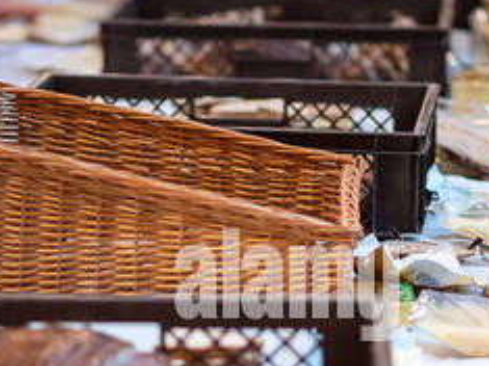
### depth from camera for the wicker basket
a. 201 centimeters b. 92 centimeters c. 298 centimeters d. 136 centimeters
a

### the black plastic crate @ (x=309, y=125) further than 500 centimeters from cam
a. No b. Yes
a

### How far is the spot at (x=26, y=206) from me, looking through this camera?
a. 204 centimeters b. 122 centimeters
a

### Is the spot at (x=109, y=352) more remote from the camera than the spot at (x=55, y=175)?
a. No b. Yes
a

### In this picture, how far from the camera is the spot at (x=288, y=236)?
a. 196 centimeters b. 19 centimeters c. 41 centimeters d. 90 centimeters
a

